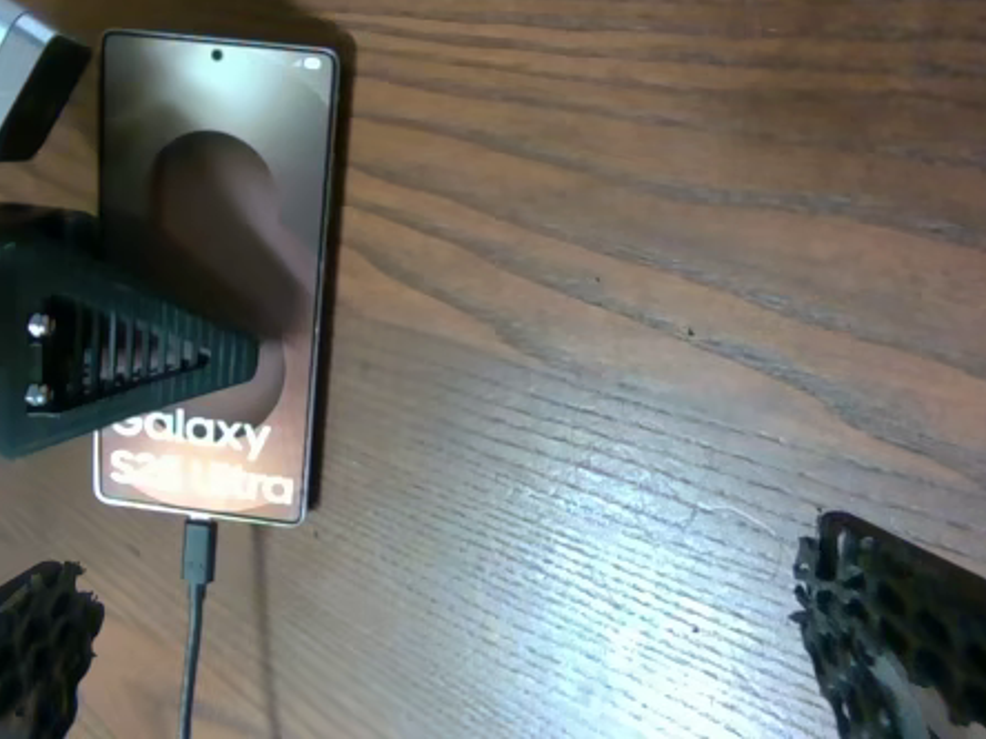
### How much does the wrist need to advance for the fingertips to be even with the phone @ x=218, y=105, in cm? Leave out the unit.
16.9

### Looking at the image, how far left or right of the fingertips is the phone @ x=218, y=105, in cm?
6.5 left

